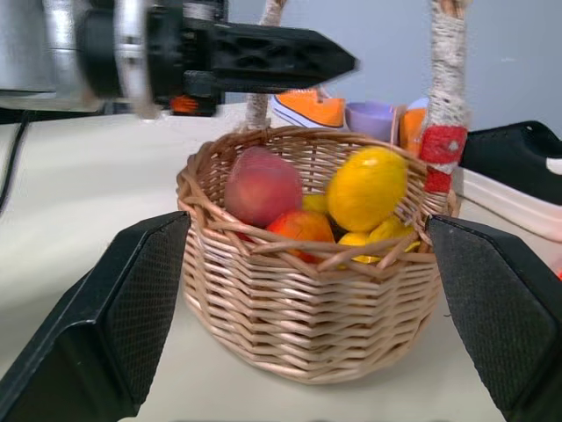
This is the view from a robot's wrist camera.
Q: Which is nearer in depth, the wicker basket @ x=307, y=326 or the spot at x=560, y=241?
[1] the wicker basket @ x=307, y=326
[2] the spot at x=560, y=241
A: 1
Q: Please tell me the depth of the spot at x=226, y=192 as seen from the camera.
[1] 579 millimetres
[2] 267 millimetres
[3] 123 millimetres
A: 2
Q: How far into the scene is the spot at x=389, y=281, counting from the camera?
[1] 179 millimetres
[2] 98 millimetres
A: 1
Q: Say how far the wicker basket @ x=307, y=326 is from the spot at x=284, y=381.
[1] 79 millimetres
[2] 49 millimetres
A: 2
Q: Is the camera closer to the spot at x=284, y=381 than to the spot at x=464, y=25?
[1] No
[2] Yes
A: 1
Q: What's the depth to the spot at x=280, y=288?
[1] 112 millimetres
[2] 179 millimetres
[3] 70 millimetres
[4] 286 millimetres
A: 2
